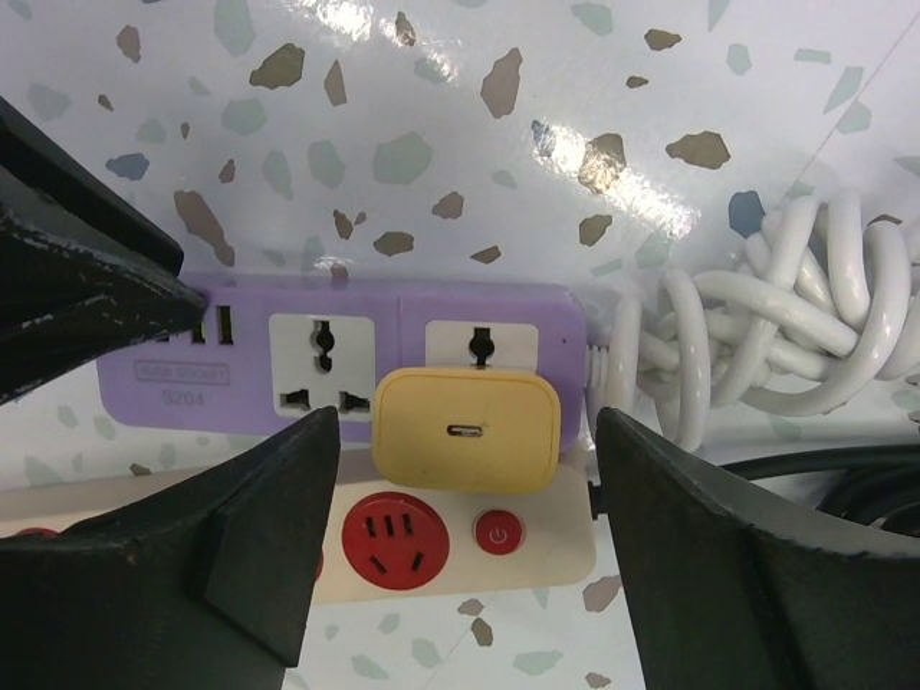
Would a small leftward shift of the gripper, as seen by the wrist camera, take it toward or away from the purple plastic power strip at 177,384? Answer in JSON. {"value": "toward"}
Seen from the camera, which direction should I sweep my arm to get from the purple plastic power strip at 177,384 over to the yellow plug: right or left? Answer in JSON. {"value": "right"}
